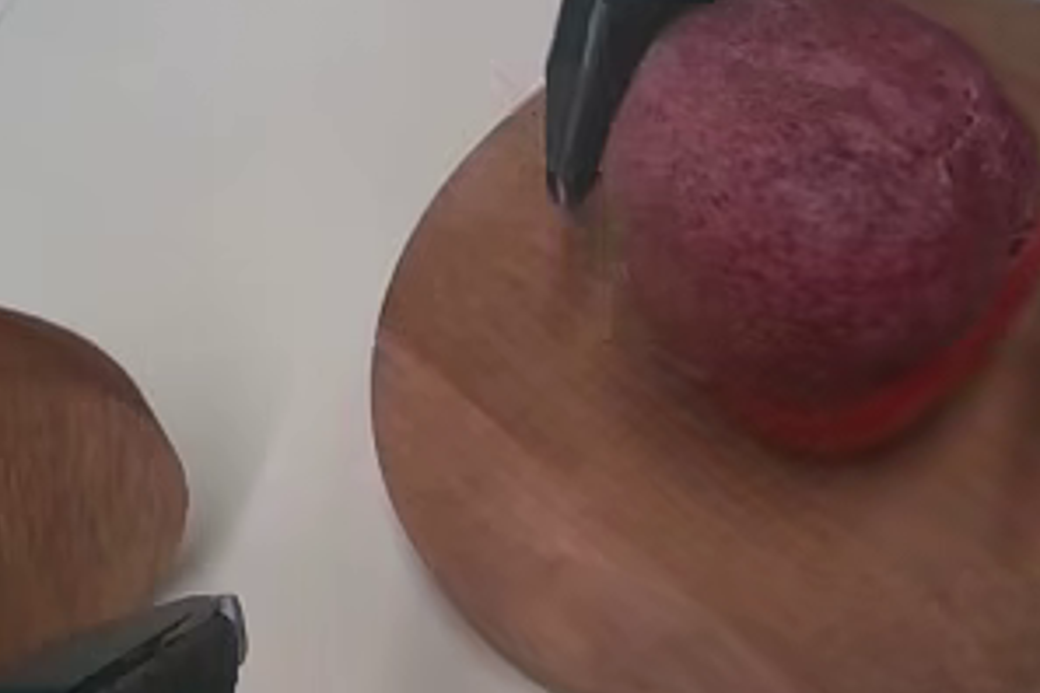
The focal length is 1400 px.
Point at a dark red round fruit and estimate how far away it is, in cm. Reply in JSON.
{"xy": [824, 173], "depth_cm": 16.1}
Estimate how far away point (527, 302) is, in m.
0.227
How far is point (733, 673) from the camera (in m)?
0.188
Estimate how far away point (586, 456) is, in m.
0.210
